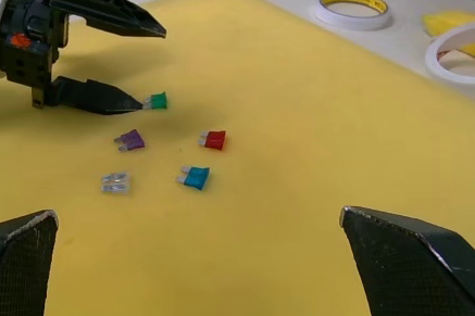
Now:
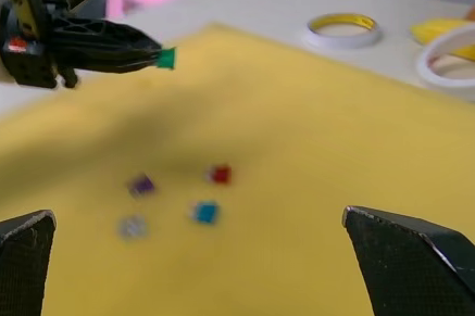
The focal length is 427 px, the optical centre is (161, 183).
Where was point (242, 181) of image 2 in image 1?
[238, 150]
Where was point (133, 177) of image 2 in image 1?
[122, 133]
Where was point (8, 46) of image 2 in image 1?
moved
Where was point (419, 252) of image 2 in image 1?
on the gripper
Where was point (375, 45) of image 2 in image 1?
[385, 29]
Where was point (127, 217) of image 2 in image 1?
[112, 173]
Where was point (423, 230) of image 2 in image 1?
on the gripper
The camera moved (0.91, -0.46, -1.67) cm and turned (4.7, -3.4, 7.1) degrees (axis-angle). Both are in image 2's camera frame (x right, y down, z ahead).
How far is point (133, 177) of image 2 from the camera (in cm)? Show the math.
Match in image 1: (122, 133)
Lens distortion: small
Corrected for the turn = (122, 133) rotated by (-4.7, 3.4, -7.1) degrees = (144, 172)
Disparity in x = 144 − 133 = 11 px
Pixels from centre = 144 − 161 = -17 px
Depth = (focal length × move right − pixels from centre × move ahead) / disparity = (427 × 0.91 − (-17) × (-1.67)) / 11 = (388.57 − 28.39) / 11 = 360.18 / 11 = 32.7 cm
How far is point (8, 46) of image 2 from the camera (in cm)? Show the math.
Match in image 1: it moved, so can't triangulate
Estimated depth ≈ 28.2 cm
